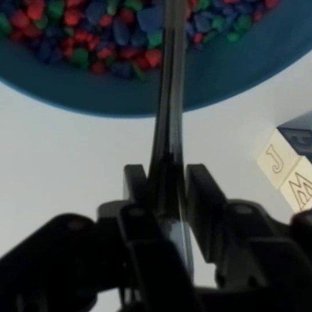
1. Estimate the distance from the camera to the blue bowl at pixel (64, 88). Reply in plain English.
It's roughly 170 mm from the lens.
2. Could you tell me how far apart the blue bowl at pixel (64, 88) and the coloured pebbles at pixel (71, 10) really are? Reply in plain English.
Somewhere around 31 mm.
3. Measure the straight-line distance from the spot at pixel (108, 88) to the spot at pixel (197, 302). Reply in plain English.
About 115 mm, straight-line.
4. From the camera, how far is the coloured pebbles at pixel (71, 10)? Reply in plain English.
The camera is 165 mm from the coloured pebbles at pixel (71, 10).
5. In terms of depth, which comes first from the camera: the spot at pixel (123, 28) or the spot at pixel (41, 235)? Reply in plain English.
The spot at pixel (41, 235).
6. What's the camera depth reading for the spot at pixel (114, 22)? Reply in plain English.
Somewhere near 175 mm.
